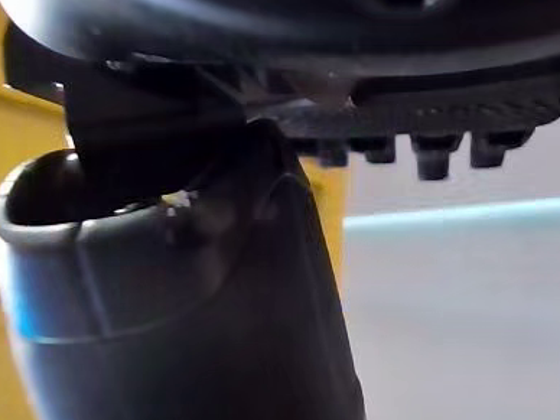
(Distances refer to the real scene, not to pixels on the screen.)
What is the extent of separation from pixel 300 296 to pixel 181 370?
21mm

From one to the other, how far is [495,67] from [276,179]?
0.04 metres

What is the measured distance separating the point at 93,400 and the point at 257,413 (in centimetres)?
2.4

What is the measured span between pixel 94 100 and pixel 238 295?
0.04 meters

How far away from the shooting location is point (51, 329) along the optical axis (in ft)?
0.23

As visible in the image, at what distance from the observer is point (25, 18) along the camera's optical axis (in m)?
0.07

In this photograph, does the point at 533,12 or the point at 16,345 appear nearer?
the point at 533,12

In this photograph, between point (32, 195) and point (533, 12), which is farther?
point (32, 195)

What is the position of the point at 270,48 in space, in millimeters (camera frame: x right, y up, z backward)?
(-1, 22, -59)

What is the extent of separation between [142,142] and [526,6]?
60 millimetres

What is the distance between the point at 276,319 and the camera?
7.1cm

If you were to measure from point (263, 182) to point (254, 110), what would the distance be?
0.040 feet

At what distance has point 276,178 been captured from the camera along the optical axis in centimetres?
7.4

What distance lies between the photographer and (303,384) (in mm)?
75

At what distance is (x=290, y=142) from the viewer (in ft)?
0.27

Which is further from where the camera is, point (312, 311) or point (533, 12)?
point (312, 311)

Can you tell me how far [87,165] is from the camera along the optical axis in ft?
0.25

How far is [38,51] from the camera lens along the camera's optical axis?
0.07 m

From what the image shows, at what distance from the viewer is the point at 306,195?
0.08m

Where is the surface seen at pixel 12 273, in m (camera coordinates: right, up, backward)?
(-0.037, -0.009, -0.069)

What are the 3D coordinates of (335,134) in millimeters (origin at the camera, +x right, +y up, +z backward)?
(11, 15, -84)
